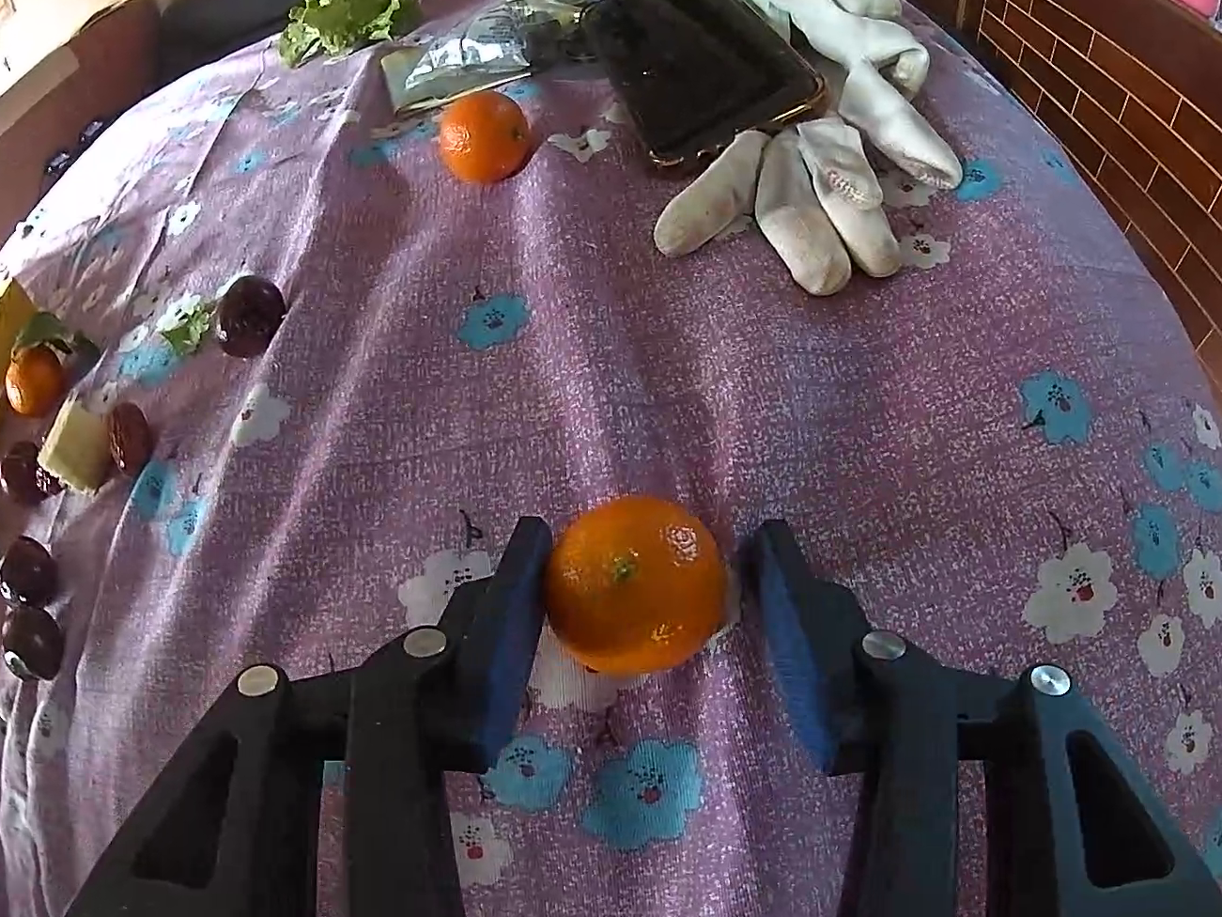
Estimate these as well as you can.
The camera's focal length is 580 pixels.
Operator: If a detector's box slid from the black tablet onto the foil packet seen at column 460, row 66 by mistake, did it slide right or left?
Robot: left
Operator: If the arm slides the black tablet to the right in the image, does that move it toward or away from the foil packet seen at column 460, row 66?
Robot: away from
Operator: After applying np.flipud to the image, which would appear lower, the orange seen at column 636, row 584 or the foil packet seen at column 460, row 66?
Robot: the foil packet
